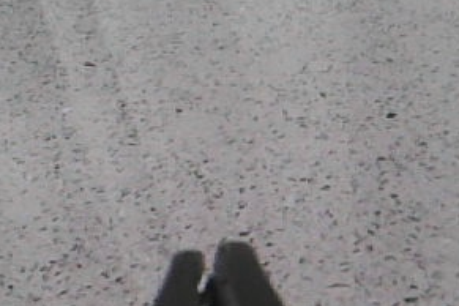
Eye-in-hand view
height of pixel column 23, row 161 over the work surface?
0 millimetres.
